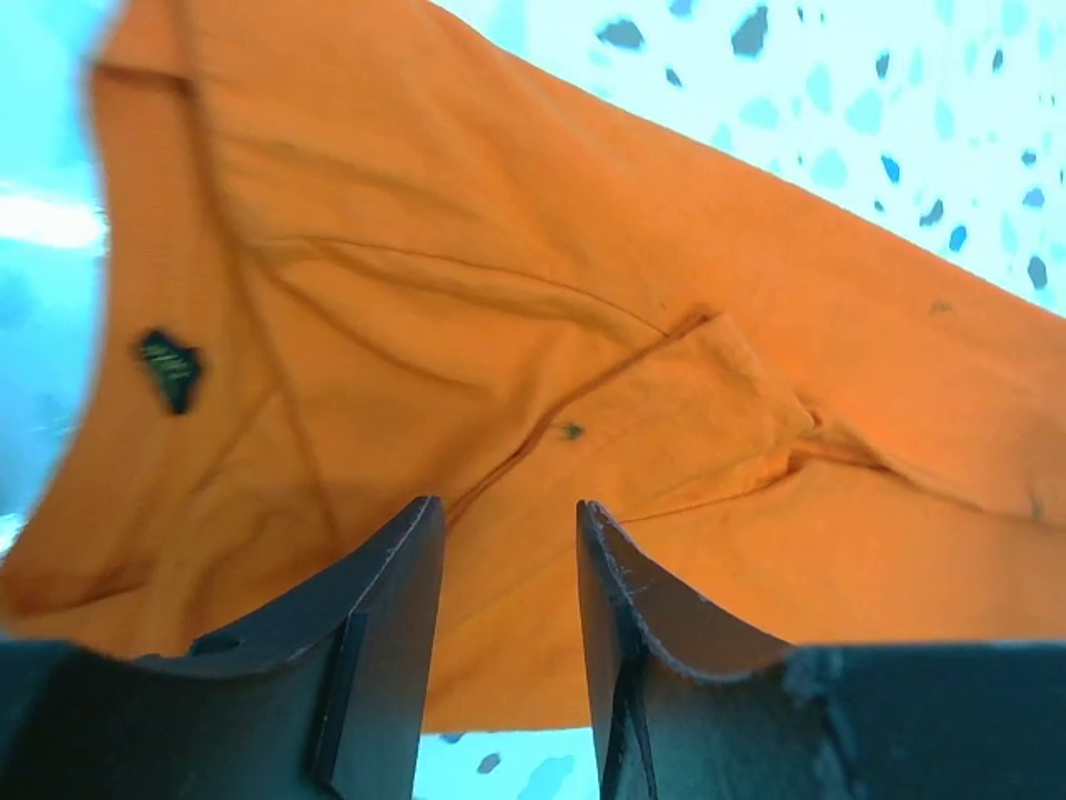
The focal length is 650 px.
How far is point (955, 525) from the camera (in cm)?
31.9
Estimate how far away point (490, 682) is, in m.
0.21
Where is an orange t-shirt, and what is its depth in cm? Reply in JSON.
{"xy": [453, 279], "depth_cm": 18.0}
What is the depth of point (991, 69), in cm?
30.3
